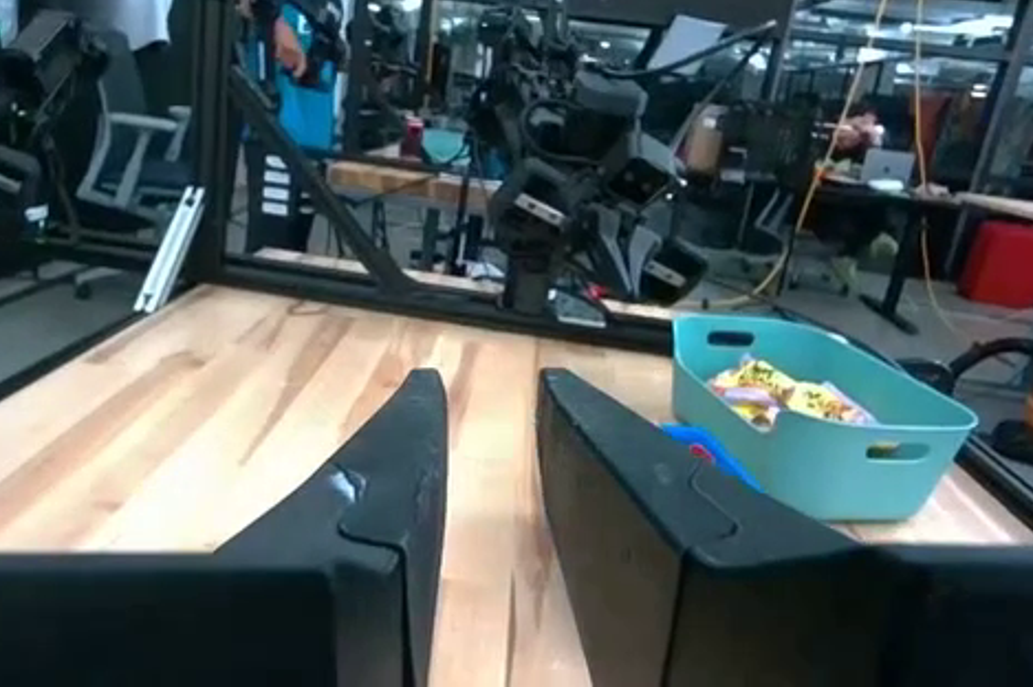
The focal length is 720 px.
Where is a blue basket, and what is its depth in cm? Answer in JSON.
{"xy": [851, 474], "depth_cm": 44.9}
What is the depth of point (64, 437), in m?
0.464
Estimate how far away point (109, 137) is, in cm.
309.3
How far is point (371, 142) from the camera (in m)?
2.097
